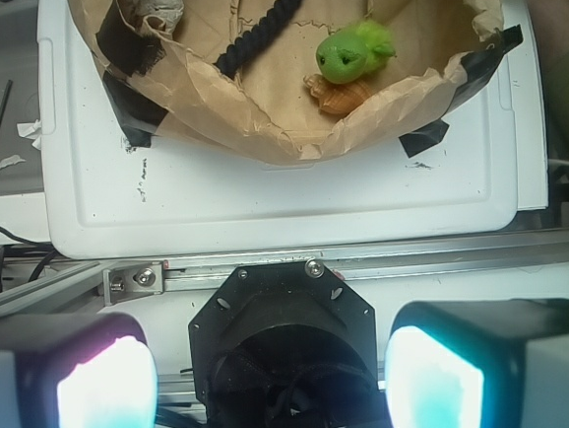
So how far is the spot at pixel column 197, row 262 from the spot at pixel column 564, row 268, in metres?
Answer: Roughly 0.344m
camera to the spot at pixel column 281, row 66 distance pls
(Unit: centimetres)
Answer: Roughly 27.7cm
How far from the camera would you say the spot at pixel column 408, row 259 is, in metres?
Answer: Roughly 0.296m
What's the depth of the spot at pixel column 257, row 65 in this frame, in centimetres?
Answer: Roughly 27.4cm
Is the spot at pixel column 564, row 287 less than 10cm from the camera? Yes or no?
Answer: No
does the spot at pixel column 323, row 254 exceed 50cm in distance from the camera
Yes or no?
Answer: No
